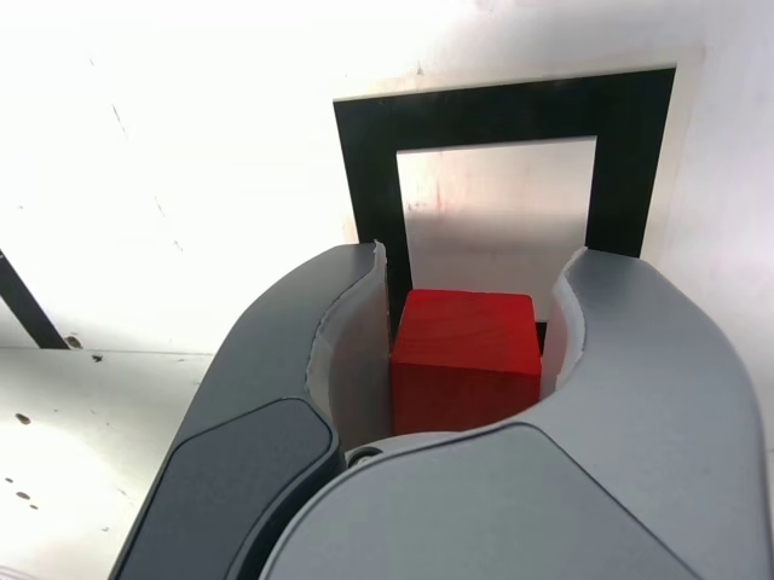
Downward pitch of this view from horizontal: 53°
